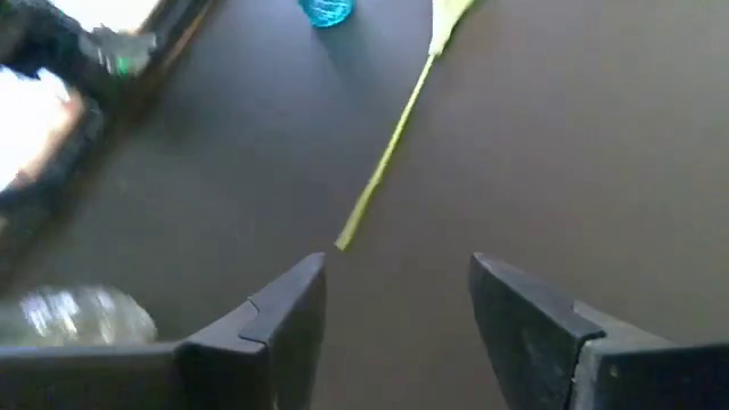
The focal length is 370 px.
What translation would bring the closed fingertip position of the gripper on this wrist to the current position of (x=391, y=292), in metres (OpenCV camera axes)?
(0.004, 0.045, 0.164)

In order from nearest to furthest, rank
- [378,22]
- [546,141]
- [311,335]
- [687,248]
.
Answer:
[311,335]
[687,248]
[546,141]
[378,22]

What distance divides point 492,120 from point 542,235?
101 millimetres

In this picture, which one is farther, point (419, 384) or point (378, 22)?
point (378, 22)

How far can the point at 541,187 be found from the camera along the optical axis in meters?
0.26

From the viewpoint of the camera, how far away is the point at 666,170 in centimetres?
23.8

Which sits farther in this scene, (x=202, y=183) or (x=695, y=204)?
(x=202, y=183)

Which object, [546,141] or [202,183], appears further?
[202,183]

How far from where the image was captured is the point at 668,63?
0.860 feet

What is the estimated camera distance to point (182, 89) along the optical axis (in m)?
0.46

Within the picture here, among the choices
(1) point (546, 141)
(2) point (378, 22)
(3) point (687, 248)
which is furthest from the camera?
(2) point (378, 22)

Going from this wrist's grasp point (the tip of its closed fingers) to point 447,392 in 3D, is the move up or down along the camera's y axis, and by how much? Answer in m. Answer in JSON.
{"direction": "down", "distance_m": 0.101}

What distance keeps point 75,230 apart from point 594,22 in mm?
575

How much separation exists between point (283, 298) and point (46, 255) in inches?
20.43

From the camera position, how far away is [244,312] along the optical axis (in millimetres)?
68

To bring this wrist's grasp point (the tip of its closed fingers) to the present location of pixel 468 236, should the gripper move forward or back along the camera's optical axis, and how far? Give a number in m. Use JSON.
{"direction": "forward", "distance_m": 0.159}

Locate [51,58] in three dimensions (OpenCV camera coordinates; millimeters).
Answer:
(-353, -162, 403)

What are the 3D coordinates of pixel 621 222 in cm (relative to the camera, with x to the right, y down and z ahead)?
(16.1, 1.1, 23.6)

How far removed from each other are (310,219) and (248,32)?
0.28 metres

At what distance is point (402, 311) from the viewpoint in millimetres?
265

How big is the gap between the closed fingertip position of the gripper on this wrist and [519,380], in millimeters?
42

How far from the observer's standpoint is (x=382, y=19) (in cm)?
37.8

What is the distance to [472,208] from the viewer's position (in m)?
0.27

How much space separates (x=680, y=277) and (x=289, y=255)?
27.1cm

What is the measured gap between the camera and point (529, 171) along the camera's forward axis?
269mm

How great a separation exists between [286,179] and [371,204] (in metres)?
0.09

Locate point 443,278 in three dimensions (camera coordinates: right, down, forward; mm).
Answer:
(51, 52, 263)
